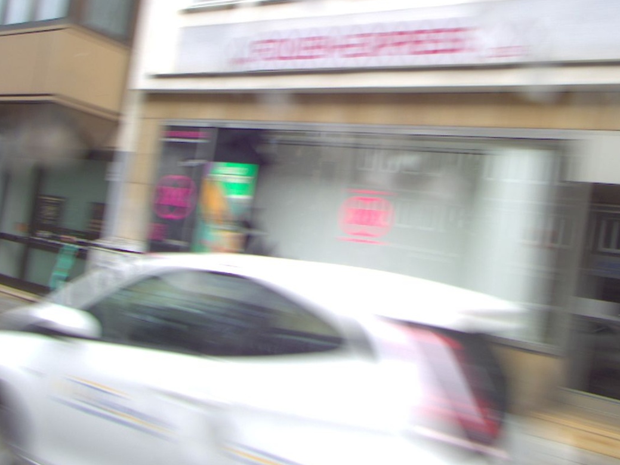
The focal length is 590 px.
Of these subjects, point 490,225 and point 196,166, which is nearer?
point 490,225

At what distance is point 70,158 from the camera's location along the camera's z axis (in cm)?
1008

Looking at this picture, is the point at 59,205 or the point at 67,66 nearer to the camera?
the point at 67,66

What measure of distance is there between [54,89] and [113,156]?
1.35 m

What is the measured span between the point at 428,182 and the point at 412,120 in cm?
83

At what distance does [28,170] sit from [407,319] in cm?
1078

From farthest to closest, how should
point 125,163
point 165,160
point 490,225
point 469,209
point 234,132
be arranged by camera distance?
point 125,163, point 165,160, point 234,132, point 469,209, point 490,225

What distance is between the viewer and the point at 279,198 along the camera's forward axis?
8138mm

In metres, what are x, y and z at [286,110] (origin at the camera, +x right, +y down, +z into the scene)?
(-0.29, -1.46, 7.43)

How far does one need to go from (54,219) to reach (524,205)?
7717 mm

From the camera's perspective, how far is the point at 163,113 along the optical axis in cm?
864

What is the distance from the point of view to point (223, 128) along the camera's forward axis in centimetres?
795

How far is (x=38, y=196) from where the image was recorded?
10.4m

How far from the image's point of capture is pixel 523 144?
5.87m

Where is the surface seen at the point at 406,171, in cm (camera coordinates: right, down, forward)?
(113, -68, 683)

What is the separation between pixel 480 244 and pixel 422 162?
47.5 inches

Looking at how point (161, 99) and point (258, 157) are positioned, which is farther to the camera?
point (161, 99)

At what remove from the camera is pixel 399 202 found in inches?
281

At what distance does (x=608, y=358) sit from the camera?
8.14 metres

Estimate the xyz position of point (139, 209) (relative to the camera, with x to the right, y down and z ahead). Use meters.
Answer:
(-2.45, -0.32, 8.63)

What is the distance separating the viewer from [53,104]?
27.8 ft

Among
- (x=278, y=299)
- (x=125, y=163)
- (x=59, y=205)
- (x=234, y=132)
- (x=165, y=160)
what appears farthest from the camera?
(x=59, y=205)

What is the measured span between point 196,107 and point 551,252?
16.7ft
